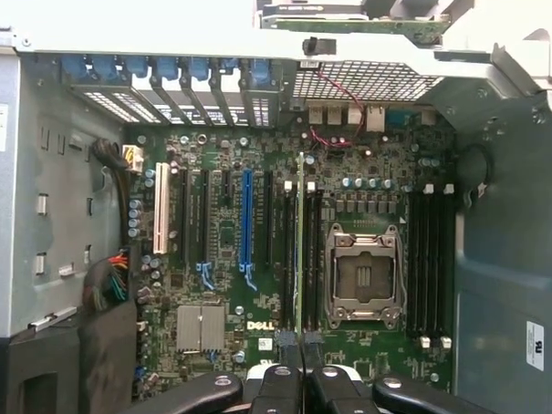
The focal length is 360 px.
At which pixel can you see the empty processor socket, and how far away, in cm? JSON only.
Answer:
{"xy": [364, 277], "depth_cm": 35.0}

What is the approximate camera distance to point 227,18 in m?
0.374

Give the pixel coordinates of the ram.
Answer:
(299, 250)

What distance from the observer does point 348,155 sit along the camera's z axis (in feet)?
1.168

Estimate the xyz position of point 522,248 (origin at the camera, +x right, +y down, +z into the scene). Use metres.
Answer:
(0.183, 0.031, 0.262)

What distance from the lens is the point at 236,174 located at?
1.161 feet

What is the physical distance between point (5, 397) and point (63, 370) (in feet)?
0.099

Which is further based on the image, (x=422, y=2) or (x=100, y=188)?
(x=422, y=2)

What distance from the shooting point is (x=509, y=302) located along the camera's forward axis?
273 millimetres

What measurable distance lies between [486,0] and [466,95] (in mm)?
68

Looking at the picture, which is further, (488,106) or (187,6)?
(187,6)

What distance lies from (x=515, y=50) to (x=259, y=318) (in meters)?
0.293

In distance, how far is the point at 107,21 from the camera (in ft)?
0.670

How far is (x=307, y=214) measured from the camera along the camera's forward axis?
13.80 inches

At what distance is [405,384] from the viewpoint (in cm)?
8.9

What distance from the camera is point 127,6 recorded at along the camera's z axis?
1.223 feet

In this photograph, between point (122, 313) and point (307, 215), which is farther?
point (307, 215)

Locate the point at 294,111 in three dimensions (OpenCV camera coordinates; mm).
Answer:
(18, -92, 348)

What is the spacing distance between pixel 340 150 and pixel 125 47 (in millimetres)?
216
